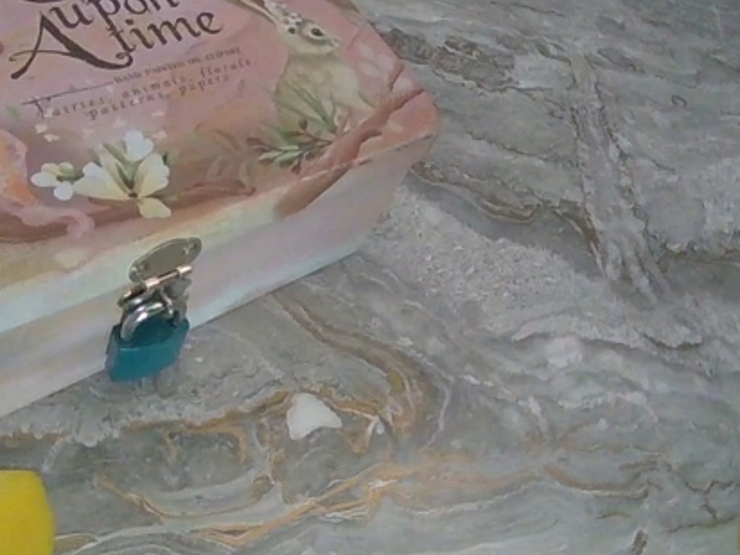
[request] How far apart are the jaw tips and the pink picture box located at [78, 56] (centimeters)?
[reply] About 18.6 centimeters.
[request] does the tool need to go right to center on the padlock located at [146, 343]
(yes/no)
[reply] No.
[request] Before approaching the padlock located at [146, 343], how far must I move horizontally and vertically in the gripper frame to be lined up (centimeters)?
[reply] Left by 8.0 centimeters / down by 5.6 centimeters.
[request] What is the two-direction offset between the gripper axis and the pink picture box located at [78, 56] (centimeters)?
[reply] Left by 9.9 centimeters / up by 3.1 centimeters.
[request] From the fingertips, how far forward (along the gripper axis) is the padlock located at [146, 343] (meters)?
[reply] About 0.124 meters.
